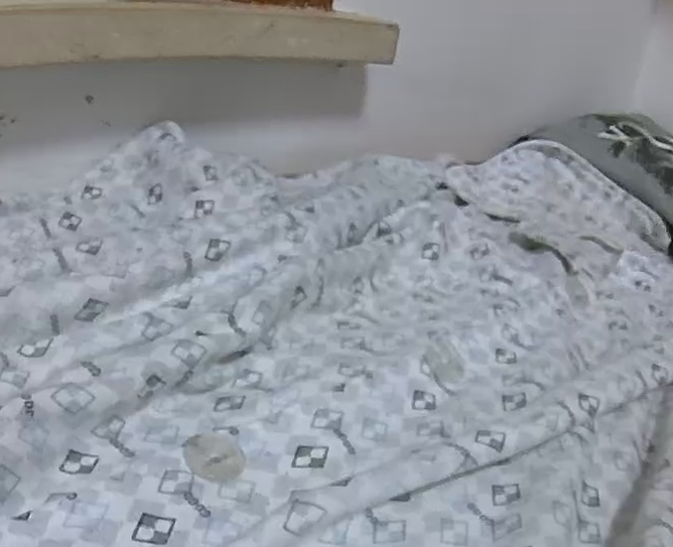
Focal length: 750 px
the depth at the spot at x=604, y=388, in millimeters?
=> approx. 281 millimeters
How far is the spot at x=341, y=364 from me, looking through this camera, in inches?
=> approx. 10.3 inches
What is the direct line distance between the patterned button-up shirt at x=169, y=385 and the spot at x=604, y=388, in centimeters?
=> approx. 16.6 centimeters
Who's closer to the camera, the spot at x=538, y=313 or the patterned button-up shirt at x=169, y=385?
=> the patterned button-up shirt at x=169, y=385
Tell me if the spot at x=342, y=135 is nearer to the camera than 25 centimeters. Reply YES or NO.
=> NO
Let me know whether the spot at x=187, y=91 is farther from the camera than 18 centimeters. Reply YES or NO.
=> YES
